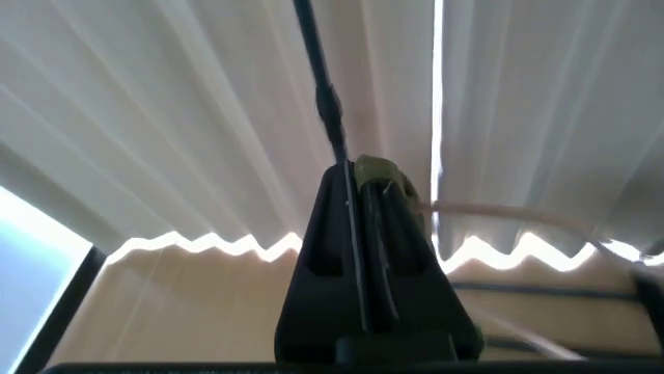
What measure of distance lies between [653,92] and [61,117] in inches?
49.25

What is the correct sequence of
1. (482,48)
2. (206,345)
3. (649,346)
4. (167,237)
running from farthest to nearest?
(167,237) → (206,345) → (649,346) → (482,48)

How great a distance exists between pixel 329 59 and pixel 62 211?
3.741ft

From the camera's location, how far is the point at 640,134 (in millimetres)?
626

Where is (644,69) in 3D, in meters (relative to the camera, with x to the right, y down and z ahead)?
(0.519, -0.186, 0.549)

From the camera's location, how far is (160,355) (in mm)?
1178

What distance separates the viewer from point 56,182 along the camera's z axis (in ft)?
3.500

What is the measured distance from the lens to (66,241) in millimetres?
1257

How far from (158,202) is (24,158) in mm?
368

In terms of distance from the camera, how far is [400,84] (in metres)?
0.651

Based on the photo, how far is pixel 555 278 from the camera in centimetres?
99.7

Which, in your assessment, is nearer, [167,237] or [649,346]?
[649,346]

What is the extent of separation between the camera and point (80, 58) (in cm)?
70.6

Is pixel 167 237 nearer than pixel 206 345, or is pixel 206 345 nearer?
pixel 206 345

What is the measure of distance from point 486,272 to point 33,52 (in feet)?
4.209

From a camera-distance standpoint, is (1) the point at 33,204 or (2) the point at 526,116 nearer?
(2) the point at 526,116

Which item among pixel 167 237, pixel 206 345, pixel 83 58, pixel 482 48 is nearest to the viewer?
pixel 482 48

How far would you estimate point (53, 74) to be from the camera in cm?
74.3

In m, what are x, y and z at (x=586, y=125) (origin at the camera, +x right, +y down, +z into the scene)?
(0.511, -0.115, 0.659)

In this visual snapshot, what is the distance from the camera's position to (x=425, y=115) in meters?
0.669

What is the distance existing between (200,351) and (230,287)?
0.232 meters

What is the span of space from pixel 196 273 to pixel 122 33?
3.134ft

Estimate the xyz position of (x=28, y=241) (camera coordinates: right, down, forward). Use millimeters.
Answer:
(-995, 193, 1134)
